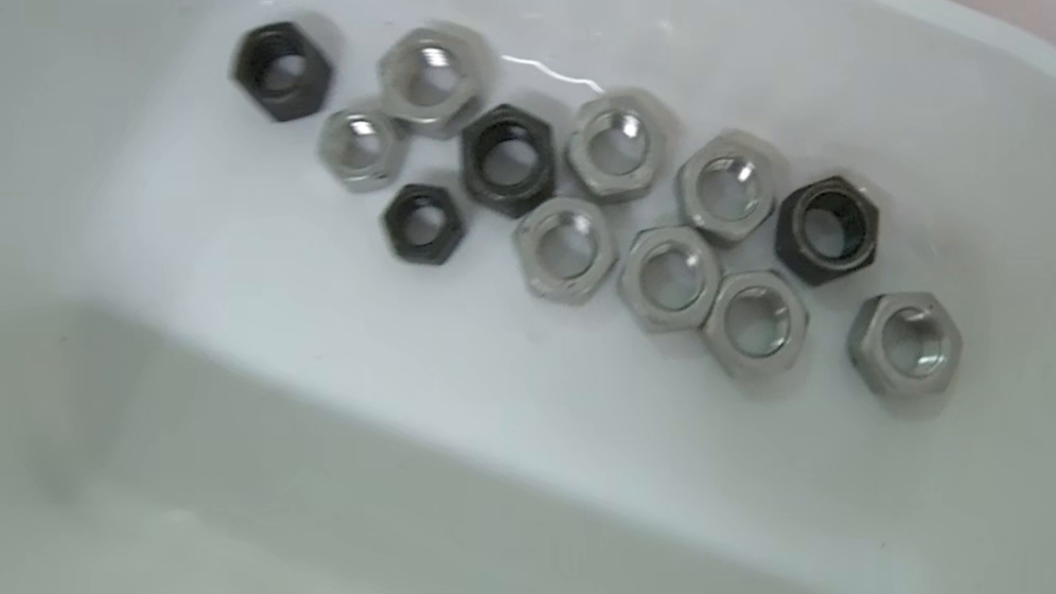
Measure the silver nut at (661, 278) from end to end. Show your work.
Physical size ≈ 2.7 cm
Endpoints: (619, 278), (721, 278)
Apparent size = 721 - 619 = 102 px
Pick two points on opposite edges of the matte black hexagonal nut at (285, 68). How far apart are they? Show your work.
Physical size ≈ 2.1 cm
Endpoints: (255, 100), (313, 41)
Apparent size = √((313 - 255)² + (100 - 41)²) = 83 px
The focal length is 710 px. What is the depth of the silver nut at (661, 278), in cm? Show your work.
Distance = focal length × physical size / apparent size = 710 × 2.7 / 102 = 18.8 cm
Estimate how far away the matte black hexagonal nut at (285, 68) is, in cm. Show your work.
Distance = focal length × physical size / apparent size = 710 × 2.1 / 83 = 18.0 cm
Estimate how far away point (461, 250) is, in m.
0.190
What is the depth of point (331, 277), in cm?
18.6
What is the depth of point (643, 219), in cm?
19.5
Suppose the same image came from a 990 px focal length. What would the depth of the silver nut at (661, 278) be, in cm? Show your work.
Distance = focal length × physical size / apparent size = 990 × 2.7 / 102 = 26.2 cm
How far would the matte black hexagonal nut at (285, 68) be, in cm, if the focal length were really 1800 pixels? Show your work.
Distance = focal length × physical size / apparent size = 1800 × 2.1 / 83 = 45.5 cm
